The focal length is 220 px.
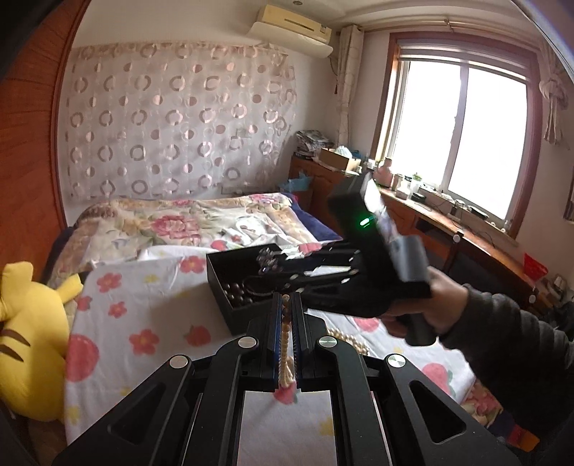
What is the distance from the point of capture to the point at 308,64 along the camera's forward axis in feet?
5.876

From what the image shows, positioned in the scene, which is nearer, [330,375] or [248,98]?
[330,375]

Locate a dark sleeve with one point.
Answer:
[509, 344]

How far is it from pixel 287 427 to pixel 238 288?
0.213 metres

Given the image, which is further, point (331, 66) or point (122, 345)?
point (331, 66)

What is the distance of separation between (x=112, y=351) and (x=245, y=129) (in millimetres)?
2121

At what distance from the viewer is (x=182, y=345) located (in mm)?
245

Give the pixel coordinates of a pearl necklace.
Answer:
(285, 344)

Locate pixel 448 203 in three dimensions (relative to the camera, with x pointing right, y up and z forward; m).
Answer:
(1.234, 0.309, 1.326)

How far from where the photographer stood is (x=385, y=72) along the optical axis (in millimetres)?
1506

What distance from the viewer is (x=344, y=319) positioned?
1.113 ft

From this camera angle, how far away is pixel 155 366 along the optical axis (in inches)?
8.05

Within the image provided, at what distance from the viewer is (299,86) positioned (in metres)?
1.903

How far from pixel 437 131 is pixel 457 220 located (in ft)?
2.692

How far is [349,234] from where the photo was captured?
162 mm

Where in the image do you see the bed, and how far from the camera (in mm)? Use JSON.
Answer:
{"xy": [150, 301], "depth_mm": 291}

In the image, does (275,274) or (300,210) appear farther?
(300,210)

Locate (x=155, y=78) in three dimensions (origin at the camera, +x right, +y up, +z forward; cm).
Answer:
(-111.2, 140.4, 121.5)

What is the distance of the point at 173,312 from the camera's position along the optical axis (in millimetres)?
287

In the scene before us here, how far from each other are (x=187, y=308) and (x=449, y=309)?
337mm
